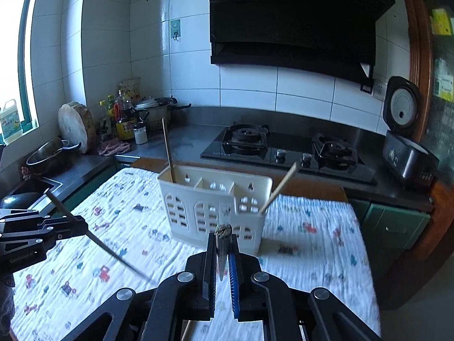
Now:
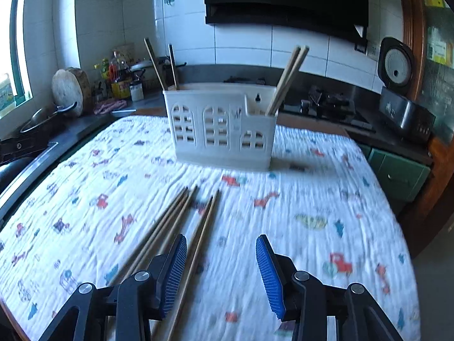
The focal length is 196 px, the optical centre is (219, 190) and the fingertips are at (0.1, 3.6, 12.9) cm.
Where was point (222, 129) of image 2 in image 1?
[212, 222]
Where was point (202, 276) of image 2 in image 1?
out of view
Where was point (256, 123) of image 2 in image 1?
[246, 219]
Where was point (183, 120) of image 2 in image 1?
[176, 208]
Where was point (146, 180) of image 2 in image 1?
[143, 257]
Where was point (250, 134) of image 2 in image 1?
[239, 227]
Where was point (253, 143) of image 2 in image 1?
[242, 235]
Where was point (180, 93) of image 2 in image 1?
[173, 186]
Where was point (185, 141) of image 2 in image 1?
[179, 224]
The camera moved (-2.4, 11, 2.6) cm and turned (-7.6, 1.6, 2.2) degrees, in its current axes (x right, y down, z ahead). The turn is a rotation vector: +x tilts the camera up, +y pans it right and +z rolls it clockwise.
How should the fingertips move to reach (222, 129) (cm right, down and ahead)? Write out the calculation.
Match in image 1: (212, 222)
Lens distortion: small
With the camera's turn undone = (212, 222) rotated by (7.6, -1.6, -2.2) degrees = (207, 196)
Shift in y = 196 - 129 = 67 px
Pixels from centre = 196 - 190 = 6 px
Depth = (focal length · move down - pixels from centre · move ahead) / shift = (196 · 11 - 6 · 2.6) / 67 = (2156 - 15.6) / 67 = 2140.4 / 67 = 31.9 cm
Right of the camera ≈ 0.5 cm
Down from the camera ≈ -10.2 cm
Offset = (right, down, depth) - fingertips = (0.5, -10.2, 31.9) - (0.1, 3.6, 12.9) = (0.4, -13.8, 19.0) cm
If I closed now, would that point be between the fingertips? no
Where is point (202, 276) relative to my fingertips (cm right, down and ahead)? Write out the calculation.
Match in image 1: out of view, so can't triangulate
Depth by eye ≈ 20.5 cm
Right of the camera ≈ -1.9 cm
Down from the camera ≈ 9.6 cm
Offset = (right, down, depth) - fingertips = (-1.9, 9.6, 20.5) - (0.1, 3.6, 12.9) = (-2.0, 6.0, 7.6) cm
If I closed now, would that point be between the fingertips? no
